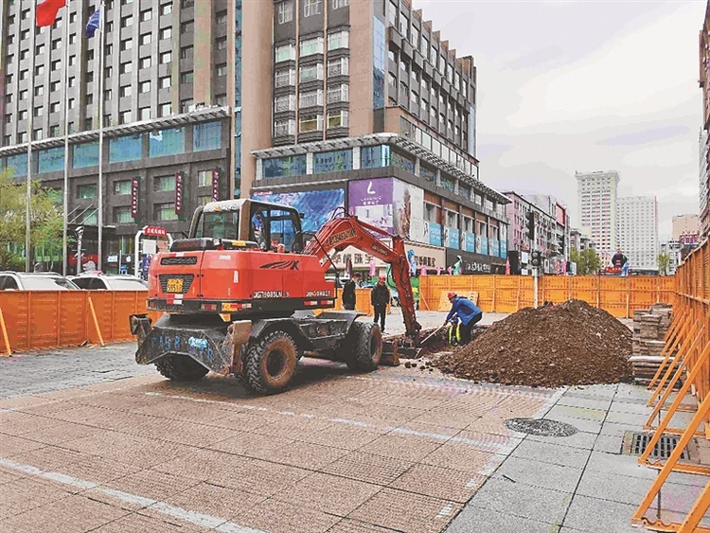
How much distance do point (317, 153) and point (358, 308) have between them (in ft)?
102

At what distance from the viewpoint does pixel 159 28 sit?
2697 inches

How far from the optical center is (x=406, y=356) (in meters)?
14.0

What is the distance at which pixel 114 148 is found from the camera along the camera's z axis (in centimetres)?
6931

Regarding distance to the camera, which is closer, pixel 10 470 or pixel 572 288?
pixel 10 470

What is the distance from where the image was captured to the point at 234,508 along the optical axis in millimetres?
4785

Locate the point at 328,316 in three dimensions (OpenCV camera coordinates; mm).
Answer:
(-536, 996, 11586)

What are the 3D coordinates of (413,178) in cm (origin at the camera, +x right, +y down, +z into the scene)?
(573, -867, 5744)

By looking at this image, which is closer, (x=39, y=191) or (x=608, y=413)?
(x=608, y=413)

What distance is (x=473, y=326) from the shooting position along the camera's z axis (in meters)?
15.4

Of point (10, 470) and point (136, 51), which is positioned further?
point (136, 51)

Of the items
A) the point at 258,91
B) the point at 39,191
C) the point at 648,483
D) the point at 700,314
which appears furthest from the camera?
the point at 258,91

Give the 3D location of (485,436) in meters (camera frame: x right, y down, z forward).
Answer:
(1.55, 2.03, 6.95)

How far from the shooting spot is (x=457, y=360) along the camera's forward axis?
1202cm

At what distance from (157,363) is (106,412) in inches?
77.2

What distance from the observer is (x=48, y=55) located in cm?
7544

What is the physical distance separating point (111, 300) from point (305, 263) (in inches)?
347

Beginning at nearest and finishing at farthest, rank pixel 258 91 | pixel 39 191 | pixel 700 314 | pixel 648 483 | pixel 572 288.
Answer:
pixel 648 483 < pixel 700 314 < pixel 572 288 < pixel 39 191 < pixel 258 91

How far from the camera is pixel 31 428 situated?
741cm

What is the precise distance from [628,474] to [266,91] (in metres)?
60.1

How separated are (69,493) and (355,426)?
3.41 m

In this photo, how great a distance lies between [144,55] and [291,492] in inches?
2904

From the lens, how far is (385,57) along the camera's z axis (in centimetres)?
5953
